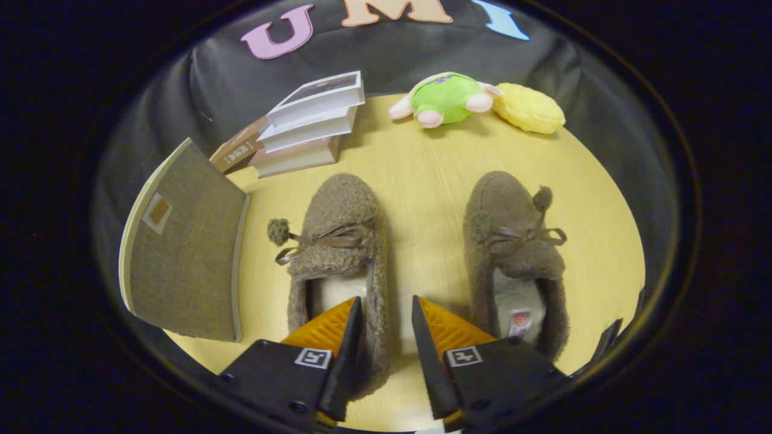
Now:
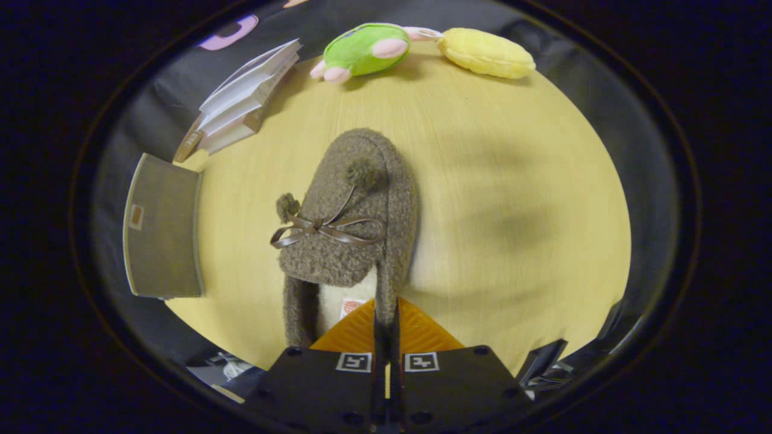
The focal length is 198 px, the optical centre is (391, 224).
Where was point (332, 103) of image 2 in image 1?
[421, 147]
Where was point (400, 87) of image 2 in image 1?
[476, 141]
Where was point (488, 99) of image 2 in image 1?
[540, 154]
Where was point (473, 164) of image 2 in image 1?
[551, 204]
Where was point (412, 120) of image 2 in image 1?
[501, 170]
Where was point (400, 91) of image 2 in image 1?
[479, 144]
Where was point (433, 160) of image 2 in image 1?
hidden
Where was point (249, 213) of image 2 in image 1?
hidden
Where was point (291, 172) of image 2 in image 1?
[405, 206]
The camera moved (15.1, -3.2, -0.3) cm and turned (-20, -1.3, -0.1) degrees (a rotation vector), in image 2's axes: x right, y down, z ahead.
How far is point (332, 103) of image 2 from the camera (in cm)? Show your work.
Match in image 1: (421, 147)
Lens distortion: too large to triangulate
Depth by eye ≈ 24.1 cm
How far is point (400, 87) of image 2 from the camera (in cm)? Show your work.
Match in image 1: (476, 141)
Lens distortion: too large to triangulate
Depth by eye ≈ 22.8 cm
